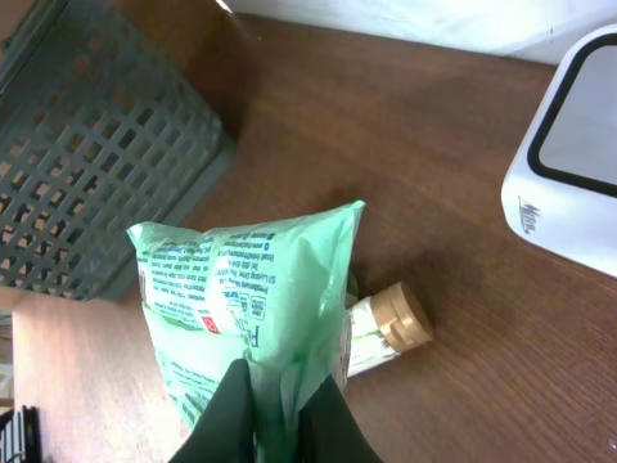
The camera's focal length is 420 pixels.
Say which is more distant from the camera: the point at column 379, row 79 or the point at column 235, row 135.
The point at column 235, row 135
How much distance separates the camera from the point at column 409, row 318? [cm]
29.6cm
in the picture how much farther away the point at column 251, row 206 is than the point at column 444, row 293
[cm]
19.3cm
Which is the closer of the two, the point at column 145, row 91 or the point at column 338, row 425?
The point at column 338, row 425
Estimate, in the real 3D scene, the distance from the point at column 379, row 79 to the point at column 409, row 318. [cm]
30.8cm
